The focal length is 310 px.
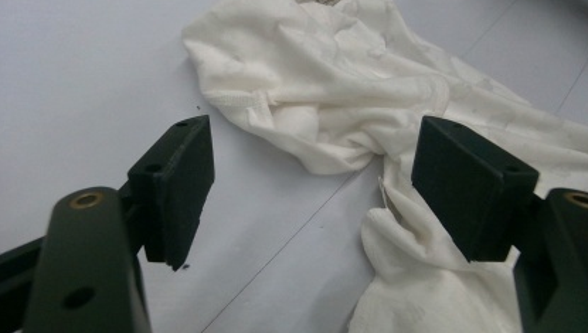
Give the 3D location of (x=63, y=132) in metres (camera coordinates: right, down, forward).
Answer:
(-0.136, -0.020, 0.180)

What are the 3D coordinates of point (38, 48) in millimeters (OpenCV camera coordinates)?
(-167, -77, 200)

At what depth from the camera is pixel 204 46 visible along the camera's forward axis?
0.211m

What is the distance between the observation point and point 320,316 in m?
0.165

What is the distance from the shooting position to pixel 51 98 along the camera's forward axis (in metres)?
0.188

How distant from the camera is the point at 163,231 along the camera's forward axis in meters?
0.076

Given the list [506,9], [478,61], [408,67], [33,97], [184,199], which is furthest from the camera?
[506,9]

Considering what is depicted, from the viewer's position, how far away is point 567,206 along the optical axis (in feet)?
0.234

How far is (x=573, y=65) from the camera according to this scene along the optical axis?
30.0cm

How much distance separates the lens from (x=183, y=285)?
15.9 centimetres

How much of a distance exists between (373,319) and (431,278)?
0.039 meters

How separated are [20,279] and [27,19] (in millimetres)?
228

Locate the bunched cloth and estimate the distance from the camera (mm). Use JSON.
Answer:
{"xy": [328, 87], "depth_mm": 201}

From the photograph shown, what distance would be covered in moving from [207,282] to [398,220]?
0.389ft

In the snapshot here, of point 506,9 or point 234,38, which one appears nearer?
point 234,38

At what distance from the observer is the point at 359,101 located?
20.3 centimetres

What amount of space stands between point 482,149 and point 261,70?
0.153 meters

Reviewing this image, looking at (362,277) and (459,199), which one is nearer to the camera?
(459,199)
